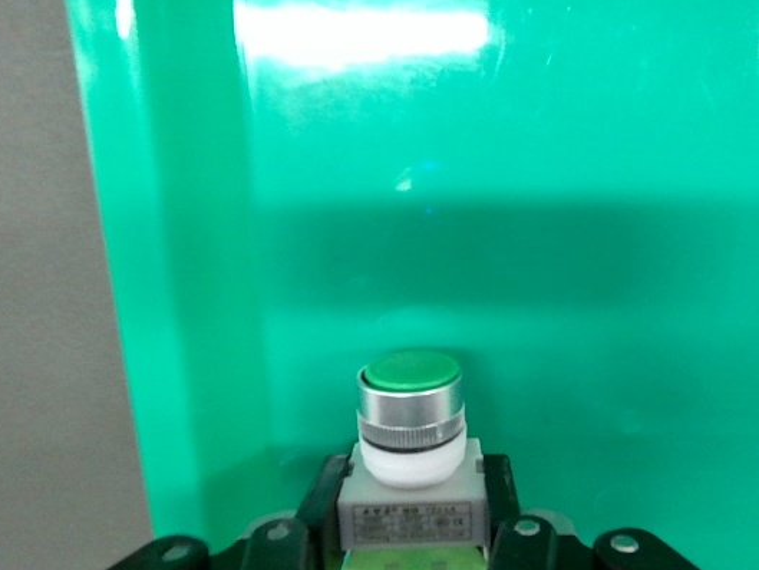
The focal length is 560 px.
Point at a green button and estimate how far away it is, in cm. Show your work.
Location: (402, 372)
Opposite edges: (365, 371), (459, 371)
Size in the image = 459 - 365 = 94 px
True size ~ 2.5 cm
Distance from the camera = focal length * true size / size in the image = 560 * 2.5 / 94 = 14.9 cm
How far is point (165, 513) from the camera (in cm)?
14.3
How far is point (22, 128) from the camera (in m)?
0.15
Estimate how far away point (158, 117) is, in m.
0.12
